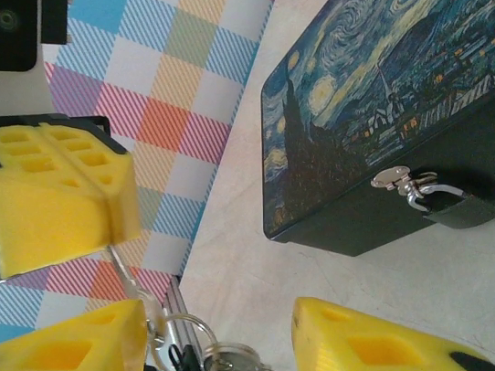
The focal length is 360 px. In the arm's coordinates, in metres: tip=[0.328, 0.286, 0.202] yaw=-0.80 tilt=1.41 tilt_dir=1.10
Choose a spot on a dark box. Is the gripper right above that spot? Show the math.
Dark box: pixel (394, 79)
Where the gripper would land: (480, 367)
Error right in the picture ≈ 0.030 m, ignoring height (the point only appears left of the landing spot because of the viewpoint)
Error up in the picture ≈ 0.143 m
Picture right, in the arm's axes = (cos(yaw), sin(yaw)) = (cos(-0.80), sin(-0.80)) = (0.697, -0.717)
Picture up, in the arm's axes = (-sin(yaw), cos(yaw)) = (0.717, 0.697)
Move = error right × picture right + error up × picture up = 0.030 × (0.697, -0.717) + 0.143 × (0.717, 0.697) = (0.123, 0.078) m
Target = tip + move = (0.328, 0.286) + (0.123, 0.078) = (0.451, 0.364) m
Distance to move = √(0.123² + 0.078²) = 0.146 m
Lined up (within 0.02 m)? 0.146 ≥ 0.02, so no
